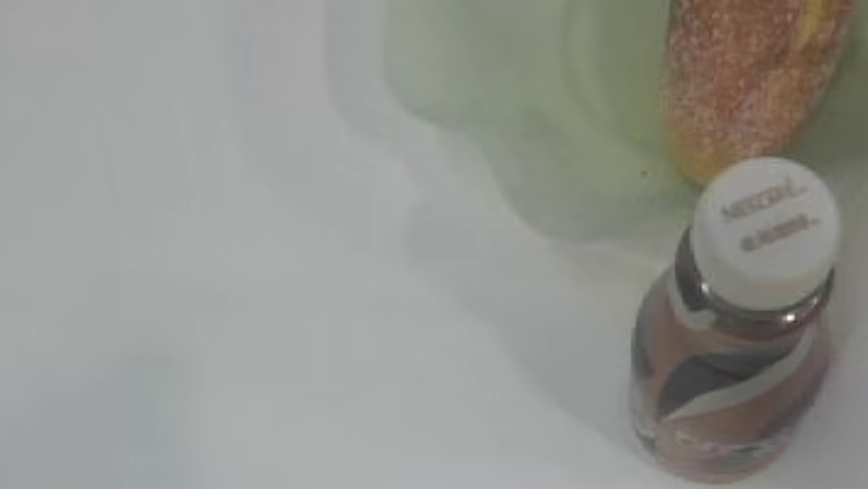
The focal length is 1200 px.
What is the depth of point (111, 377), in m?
0.42
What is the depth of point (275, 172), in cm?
45.0
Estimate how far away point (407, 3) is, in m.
0.42
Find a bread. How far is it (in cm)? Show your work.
Pixel: (761, 3)
Opposite edges: (671, 20), (839, 54)
Size in the image = sqrt((839 - 671)^2 + (54 - 20)^2) = 171 px
Real size: about 5.7 cm
Depth = focal length * real size / size in the image = 1200 * 5.7 / 171 = 40.0 cm
